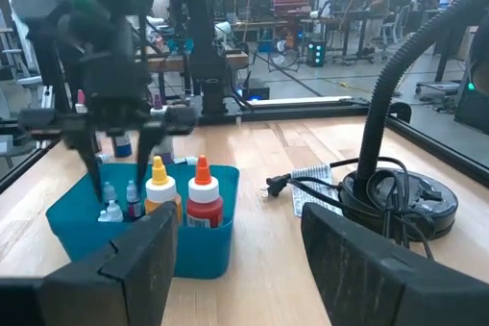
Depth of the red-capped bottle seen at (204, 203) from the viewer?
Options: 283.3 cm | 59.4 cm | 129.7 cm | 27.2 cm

27.2 cm

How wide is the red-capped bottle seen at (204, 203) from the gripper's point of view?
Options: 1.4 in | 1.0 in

1.0 in

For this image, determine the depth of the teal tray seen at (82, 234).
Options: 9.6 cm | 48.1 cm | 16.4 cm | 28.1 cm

28.1 cm

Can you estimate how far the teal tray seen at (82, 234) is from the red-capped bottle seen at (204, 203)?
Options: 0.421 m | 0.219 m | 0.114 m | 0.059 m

0.114 m

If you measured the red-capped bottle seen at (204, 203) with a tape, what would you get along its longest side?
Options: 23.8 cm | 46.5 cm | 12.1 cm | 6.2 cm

6.2 cm

